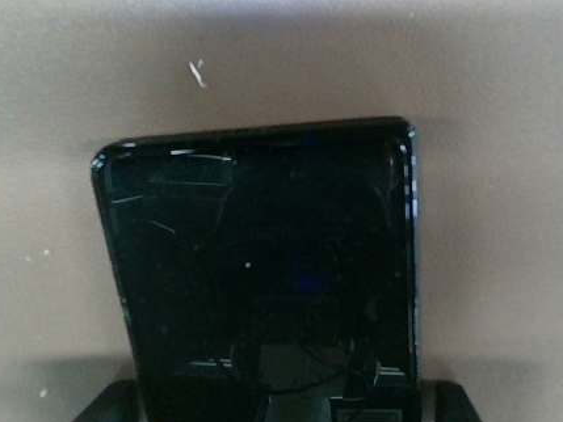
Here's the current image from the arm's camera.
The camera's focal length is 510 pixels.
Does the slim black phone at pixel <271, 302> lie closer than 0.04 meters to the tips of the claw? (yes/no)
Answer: No
